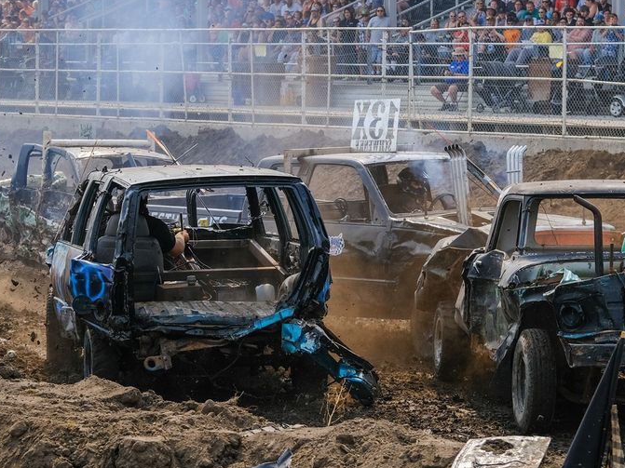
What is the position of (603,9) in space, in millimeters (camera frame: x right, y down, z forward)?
(4678, -3613, 44873)

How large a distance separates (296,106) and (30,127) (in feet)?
35.9

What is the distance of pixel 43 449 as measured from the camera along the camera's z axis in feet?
46.6

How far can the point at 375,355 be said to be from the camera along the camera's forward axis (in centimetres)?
2220

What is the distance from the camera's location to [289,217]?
26.2 metres

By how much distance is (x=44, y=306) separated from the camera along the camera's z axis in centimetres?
2760

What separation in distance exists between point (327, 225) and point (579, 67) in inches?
624

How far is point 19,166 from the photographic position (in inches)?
1255

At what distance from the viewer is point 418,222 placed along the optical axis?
2376 cm

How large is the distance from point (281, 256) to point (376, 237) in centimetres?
291

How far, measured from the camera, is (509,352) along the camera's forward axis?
1700cm

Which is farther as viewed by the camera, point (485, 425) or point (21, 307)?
point (21, 307)

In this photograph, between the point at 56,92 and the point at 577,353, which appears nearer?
the point at 577,353

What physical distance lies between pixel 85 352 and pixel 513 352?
10.7ft

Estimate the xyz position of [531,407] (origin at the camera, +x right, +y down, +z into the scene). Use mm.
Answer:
(1266, 1002, 16162)

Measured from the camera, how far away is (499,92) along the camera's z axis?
42164 mm

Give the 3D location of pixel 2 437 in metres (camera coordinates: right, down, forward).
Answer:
(-1.65, 1.08, 14.88)

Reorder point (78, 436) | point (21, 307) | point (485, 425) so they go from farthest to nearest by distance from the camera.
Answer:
point (21, 307) > point (485, 425) > point (78, 436)

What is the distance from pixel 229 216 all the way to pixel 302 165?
3.77 ft

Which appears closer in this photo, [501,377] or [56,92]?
[501,377]

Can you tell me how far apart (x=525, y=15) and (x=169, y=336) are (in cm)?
2853

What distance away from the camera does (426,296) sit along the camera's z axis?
70.3 feet

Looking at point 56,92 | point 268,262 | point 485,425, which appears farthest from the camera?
point 56,92
